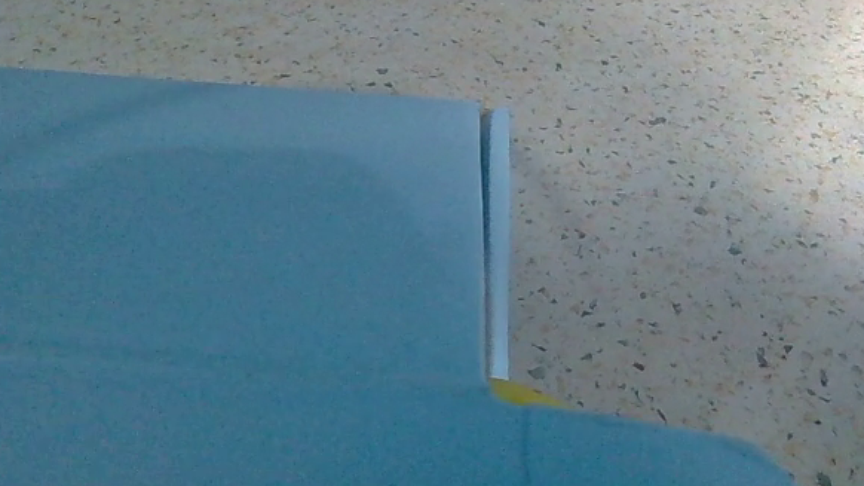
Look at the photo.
How far must the jaws travel forward to reach the level of the paper box located at (227, 281)? Report lengths in cm. Answer: About 6 cm.
Checking alignment with the paper box located at (227, 281): does the arm go left or right? Answer: Left.
